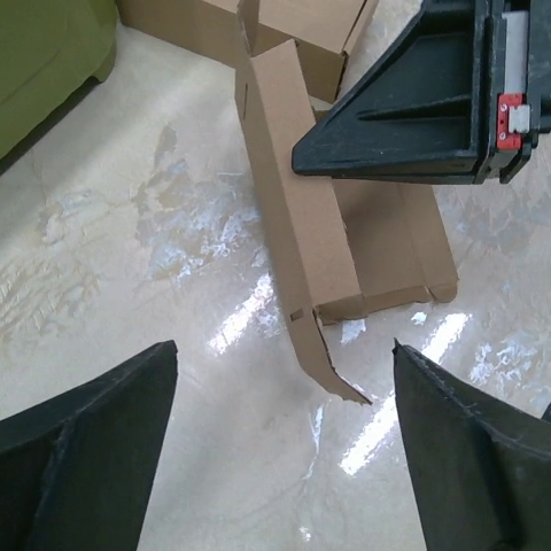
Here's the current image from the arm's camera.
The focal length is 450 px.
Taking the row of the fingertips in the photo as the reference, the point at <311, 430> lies below it.
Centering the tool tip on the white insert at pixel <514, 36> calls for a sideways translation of 81 millimeters to the right.
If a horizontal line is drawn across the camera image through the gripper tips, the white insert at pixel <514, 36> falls above it.
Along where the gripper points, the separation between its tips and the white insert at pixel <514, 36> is 85 millimeters.
